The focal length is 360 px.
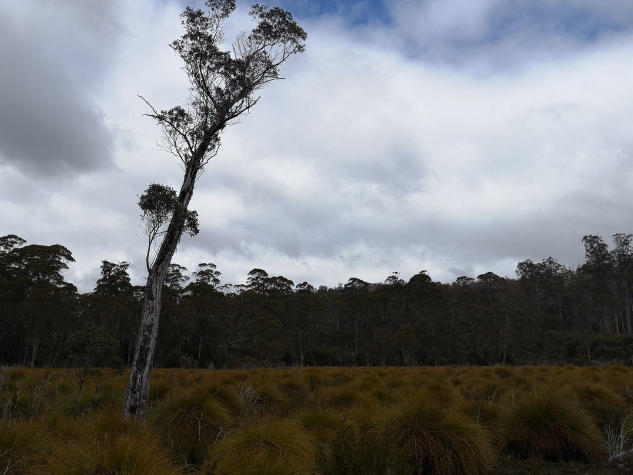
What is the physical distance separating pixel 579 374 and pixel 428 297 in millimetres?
33573

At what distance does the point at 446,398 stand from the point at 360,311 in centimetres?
4093

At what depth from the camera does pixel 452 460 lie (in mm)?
4849

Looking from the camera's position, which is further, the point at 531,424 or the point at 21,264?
the point at 21,264

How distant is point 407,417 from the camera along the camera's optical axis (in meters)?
5.36

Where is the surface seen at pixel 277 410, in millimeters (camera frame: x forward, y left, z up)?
(7628, 826, -3619)

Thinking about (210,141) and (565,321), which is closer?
(210,141)

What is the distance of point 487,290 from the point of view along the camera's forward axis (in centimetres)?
4957

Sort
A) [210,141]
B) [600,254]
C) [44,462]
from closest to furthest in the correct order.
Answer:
1. [44,462]
2. [210,141]
3. [600,254]

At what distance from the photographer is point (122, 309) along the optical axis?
34352 millimetres

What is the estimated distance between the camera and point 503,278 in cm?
4973

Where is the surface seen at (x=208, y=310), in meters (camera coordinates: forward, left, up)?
(36.94, 10.98, -7.44)

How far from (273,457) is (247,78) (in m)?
11.2

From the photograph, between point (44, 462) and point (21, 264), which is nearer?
point (44, 462)

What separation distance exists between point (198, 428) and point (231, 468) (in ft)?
9.52

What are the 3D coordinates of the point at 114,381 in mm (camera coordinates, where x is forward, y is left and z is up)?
(10338, 5742, -4102)

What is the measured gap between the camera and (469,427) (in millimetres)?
5072

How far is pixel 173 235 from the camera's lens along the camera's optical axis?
31.1 ft

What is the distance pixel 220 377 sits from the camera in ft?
38.0

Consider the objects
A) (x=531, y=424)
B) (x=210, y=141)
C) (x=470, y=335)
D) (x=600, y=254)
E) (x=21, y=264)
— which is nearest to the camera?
(x=531, y=424)

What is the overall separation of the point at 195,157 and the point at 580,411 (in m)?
10.6

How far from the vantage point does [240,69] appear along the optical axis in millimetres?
12020

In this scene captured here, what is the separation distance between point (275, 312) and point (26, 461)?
37290 millimetres
